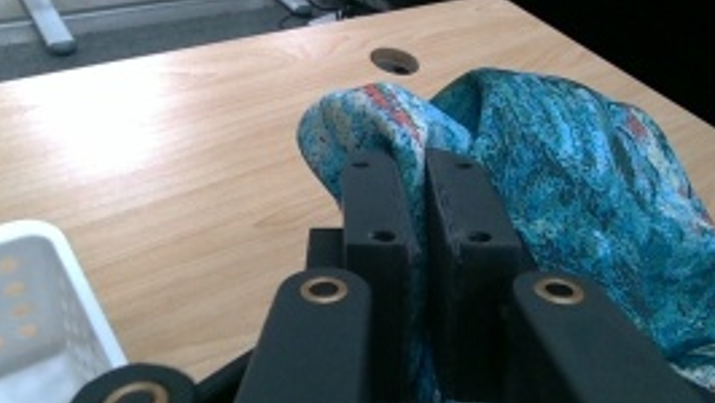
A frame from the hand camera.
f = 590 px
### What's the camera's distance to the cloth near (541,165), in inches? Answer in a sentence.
The z-distance from the camera to the cloth near (541,165) is 5.0 in.

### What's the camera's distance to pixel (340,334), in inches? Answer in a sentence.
The z-distance from the camera to pixel (340,334) is 2.6 in.

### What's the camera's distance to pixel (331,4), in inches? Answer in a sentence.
The z-distance from the camera to pixel (331,4) is 78.5 in.

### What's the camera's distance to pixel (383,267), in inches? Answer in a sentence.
The z-distance from the camera to pixel (383,267) is 3.1 in.

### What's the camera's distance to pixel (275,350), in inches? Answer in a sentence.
The z-distance from the camera to pixel (275,350) is 2.5 in.

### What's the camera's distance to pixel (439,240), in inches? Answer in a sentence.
The z-distance from the camera to pixel (439,240) is 3.4 in.

